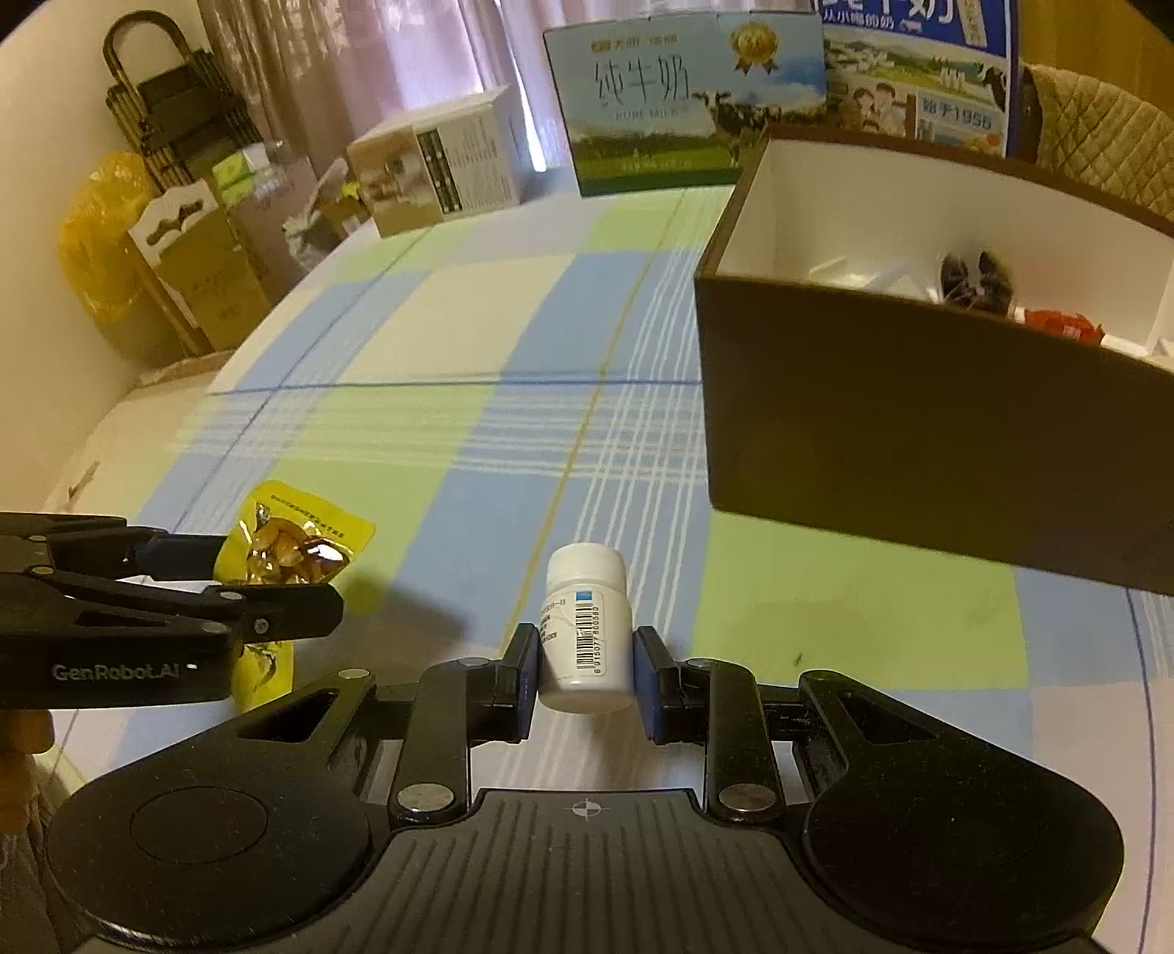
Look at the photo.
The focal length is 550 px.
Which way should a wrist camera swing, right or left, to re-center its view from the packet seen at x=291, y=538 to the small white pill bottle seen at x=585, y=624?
Right

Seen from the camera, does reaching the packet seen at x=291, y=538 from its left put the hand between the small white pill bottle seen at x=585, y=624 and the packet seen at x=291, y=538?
No

